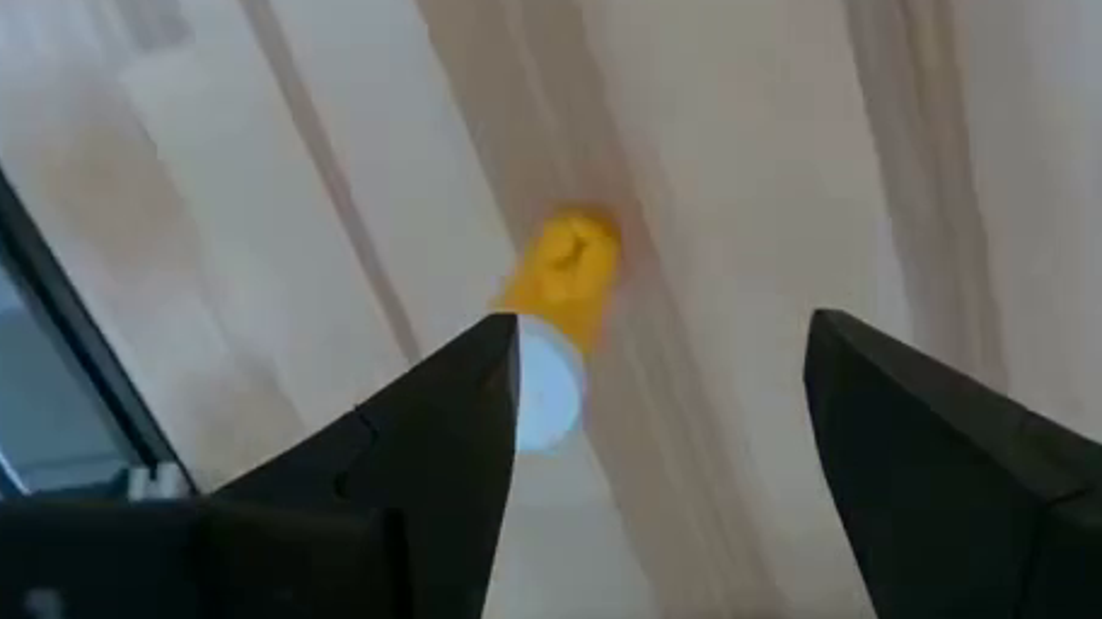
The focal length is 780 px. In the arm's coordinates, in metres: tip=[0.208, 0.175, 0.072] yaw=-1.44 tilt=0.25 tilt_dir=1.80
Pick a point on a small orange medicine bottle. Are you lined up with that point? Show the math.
Small orange medicine bottle: at (561, 310)
Where the gripper would land: (726, 168)
Gap right in the image ≈ -0.025 m
Gap up in the image ≈ -0.016 m
Image right, in the arm's axes = (cos(yaw), sin(yaw)) = (cos(-1.44), sin(-1.44)) = (0.130, -0.991)
Image up, in the arm's axes = (-sin(yaw), cos(yaw)) = (0.991, 0.130)
Move = gap right × image right + gap up × image up = -0.025 × (0.130, -0.991) + (-0.016) × (0.991, 0.130) = (-0.019, 0.023) m
Goal = tip + move = (0.208, 0.175) + (-0.019, 0.023) = (0.189, 0.198) m
Length of the move = √((-0.019)² + 0.023²) = 0.030 m
Lined up (within 0.02 m)? 0.030 ≥ 0.02, so no
